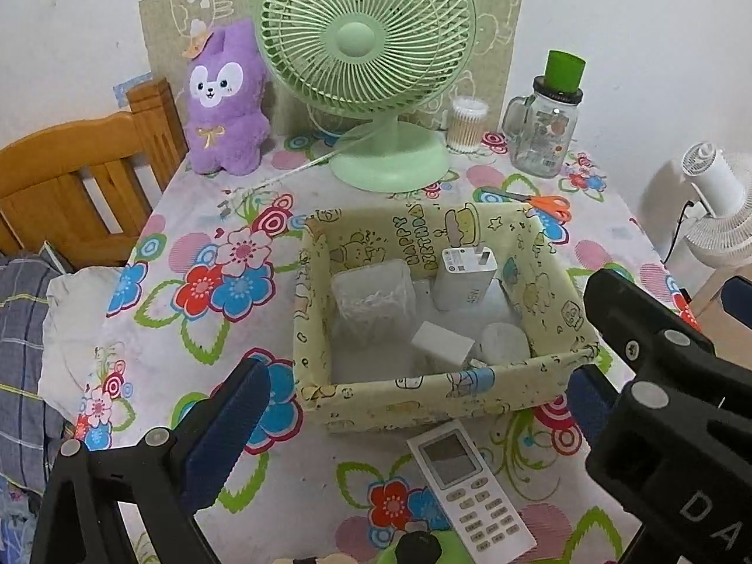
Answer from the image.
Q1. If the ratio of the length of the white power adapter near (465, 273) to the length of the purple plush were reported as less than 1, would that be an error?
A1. no

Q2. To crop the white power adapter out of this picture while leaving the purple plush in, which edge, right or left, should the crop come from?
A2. right

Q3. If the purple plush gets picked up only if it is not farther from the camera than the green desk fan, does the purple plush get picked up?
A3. no

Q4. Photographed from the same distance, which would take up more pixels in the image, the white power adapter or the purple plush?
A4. the purple plush

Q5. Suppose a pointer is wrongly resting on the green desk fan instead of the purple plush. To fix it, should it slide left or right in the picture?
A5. left

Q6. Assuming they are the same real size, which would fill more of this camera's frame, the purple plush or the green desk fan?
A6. the green desk fan

